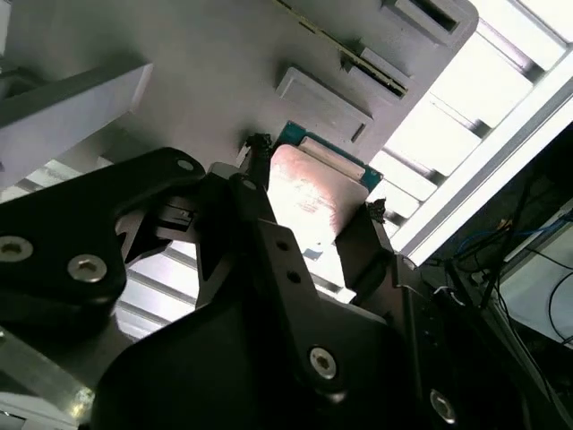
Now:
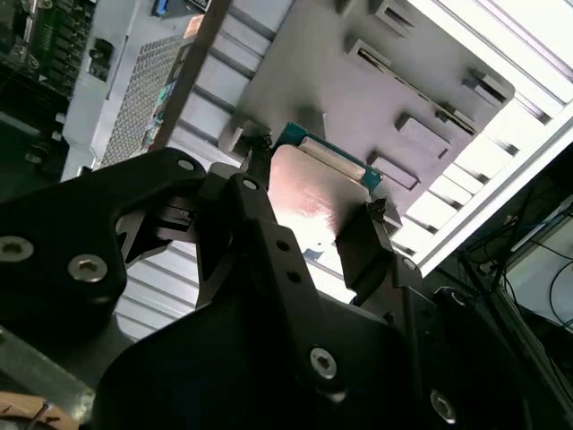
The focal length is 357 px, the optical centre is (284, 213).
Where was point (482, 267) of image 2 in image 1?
[473, 276]
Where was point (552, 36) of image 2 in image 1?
out of view
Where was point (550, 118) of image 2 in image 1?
[542, 73]
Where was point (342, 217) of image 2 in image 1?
moved
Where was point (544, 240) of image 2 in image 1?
[542, 248]
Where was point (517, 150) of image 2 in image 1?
[489, 128]
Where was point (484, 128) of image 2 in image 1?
[433, 88]
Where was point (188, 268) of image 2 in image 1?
hidden
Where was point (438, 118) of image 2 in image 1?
[350, 71]
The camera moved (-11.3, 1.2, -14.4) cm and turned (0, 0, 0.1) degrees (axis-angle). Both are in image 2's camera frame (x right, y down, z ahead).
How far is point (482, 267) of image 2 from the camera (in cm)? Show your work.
Match in image 1: (473, 276)
Lens distortion: small
Without the rotation = (473, 276) rotated by (0, 0, -0.1) degrees = (473, 276)
Shift in x = 473 - 482 = -9 px, too small to triangulate
Estimated depth ≈ 138.5 cm
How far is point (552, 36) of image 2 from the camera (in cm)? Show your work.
Match in image 1: out of view, so can't triangulate
Estimated depth ≈ 31.2 cm
